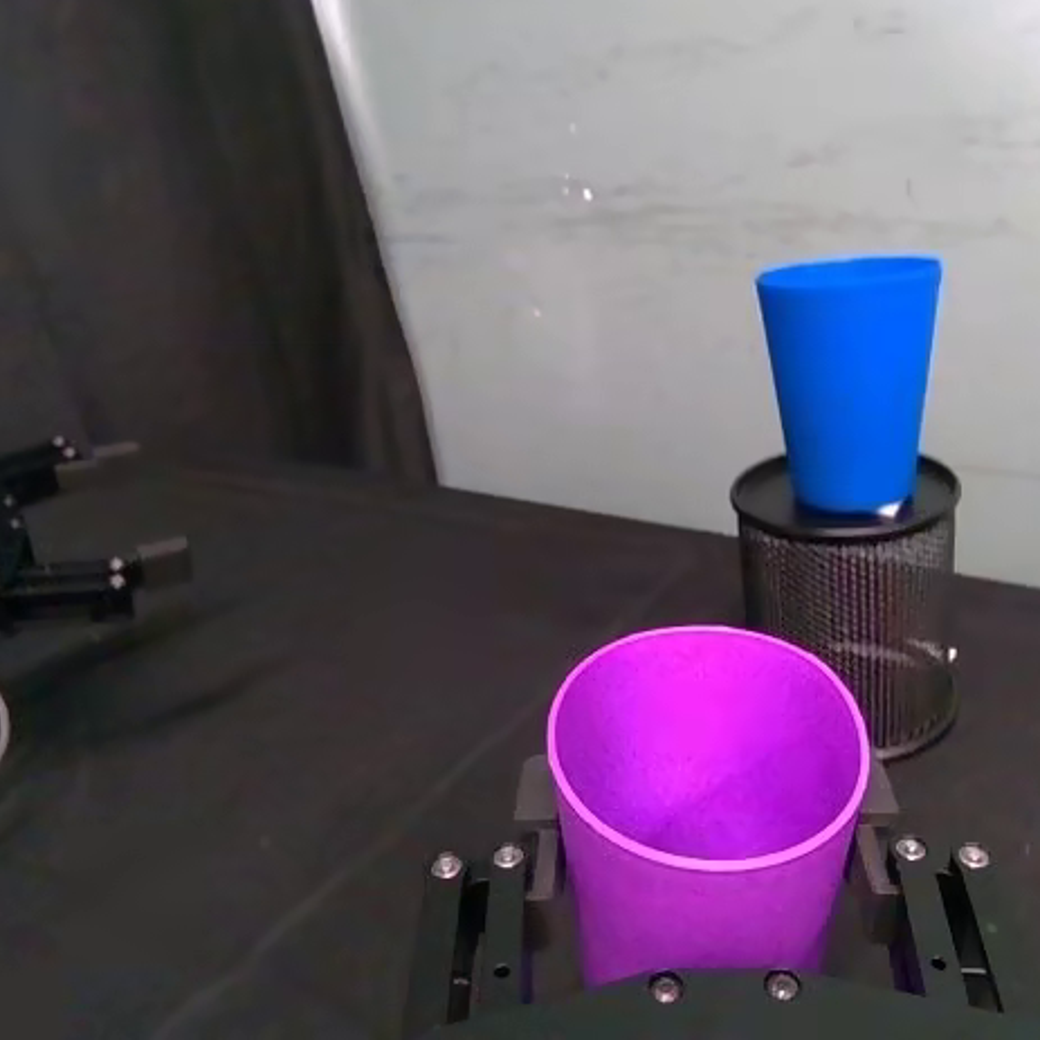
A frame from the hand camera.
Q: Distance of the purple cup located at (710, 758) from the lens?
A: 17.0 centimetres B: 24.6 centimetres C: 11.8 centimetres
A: A
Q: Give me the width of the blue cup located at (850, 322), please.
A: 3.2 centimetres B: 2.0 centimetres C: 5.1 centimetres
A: C
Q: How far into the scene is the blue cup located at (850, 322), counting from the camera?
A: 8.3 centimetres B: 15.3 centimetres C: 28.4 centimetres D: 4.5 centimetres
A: C
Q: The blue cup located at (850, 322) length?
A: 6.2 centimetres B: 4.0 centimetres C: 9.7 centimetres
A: C
